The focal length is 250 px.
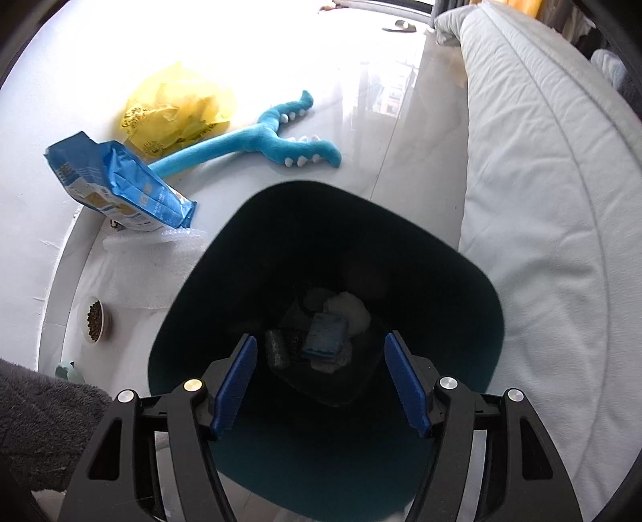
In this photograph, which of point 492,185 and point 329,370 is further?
point 329,370

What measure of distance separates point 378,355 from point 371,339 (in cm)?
3.1

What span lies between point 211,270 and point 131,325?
441mm

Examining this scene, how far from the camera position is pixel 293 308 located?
397mm

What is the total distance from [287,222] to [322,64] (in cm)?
82.9

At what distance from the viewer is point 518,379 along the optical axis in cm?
10.1

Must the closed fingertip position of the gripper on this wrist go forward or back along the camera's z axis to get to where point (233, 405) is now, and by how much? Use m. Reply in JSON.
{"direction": "back", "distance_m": 0.051}

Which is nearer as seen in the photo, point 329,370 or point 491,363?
point 491,363

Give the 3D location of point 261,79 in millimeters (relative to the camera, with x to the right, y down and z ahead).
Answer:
(-202, -651, 635)

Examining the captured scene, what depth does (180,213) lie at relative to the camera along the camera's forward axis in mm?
447

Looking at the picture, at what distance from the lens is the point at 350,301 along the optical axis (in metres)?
0.389

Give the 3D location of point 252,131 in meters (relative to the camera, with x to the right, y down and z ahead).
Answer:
(-0.155, -0.320, 0.489)

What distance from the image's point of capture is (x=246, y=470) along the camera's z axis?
132mm

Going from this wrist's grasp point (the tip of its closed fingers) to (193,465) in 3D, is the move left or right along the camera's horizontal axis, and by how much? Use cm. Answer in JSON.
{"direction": "left", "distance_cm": 3.2}

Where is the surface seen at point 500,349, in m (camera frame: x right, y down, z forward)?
(0.126, 0.055, 0.132)

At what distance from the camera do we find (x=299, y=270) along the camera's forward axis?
0.308 m

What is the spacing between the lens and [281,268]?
0.267 m

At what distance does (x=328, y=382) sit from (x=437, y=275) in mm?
277

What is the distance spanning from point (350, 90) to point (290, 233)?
647 millimetres

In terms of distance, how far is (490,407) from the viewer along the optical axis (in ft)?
0.208

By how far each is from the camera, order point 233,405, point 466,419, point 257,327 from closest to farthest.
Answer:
point 466,419, point 233,405, point 257,327

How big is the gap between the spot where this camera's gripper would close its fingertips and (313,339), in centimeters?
25.5

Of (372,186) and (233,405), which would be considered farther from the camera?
(372,186)

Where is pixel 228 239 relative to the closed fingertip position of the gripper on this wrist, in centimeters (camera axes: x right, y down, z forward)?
(-6.7, -5.9, 3.9)

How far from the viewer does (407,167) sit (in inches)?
20.02

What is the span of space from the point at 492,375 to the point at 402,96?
776mm

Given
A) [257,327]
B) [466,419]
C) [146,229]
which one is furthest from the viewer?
[146,229]
